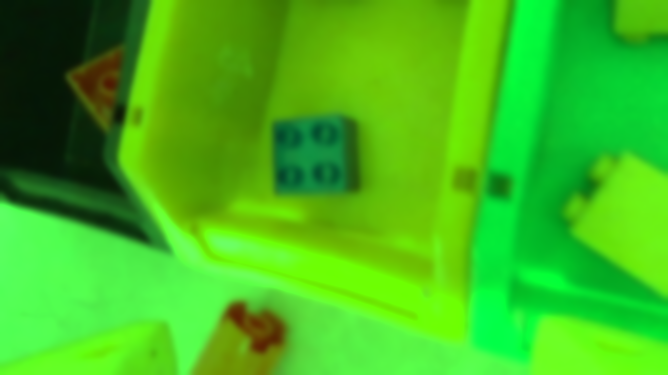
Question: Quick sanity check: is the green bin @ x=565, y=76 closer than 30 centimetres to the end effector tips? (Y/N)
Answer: Y

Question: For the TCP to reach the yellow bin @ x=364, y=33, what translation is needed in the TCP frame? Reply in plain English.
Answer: 0.7 centimetres to the right, 0.3 centimetres up and 17.4 centimetres forward to get there.

